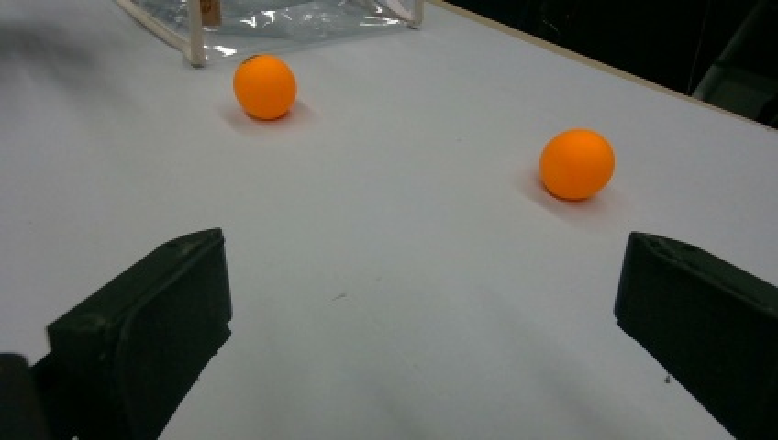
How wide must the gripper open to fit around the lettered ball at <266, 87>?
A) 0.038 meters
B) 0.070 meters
A
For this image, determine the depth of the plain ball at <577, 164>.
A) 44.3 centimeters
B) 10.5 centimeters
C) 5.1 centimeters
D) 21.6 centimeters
D
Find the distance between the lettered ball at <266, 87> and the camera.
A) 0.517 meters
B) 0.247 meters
B
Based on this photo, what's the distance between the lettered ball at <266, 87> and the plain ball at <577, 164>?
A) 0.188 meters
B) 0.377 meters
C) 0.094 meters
A
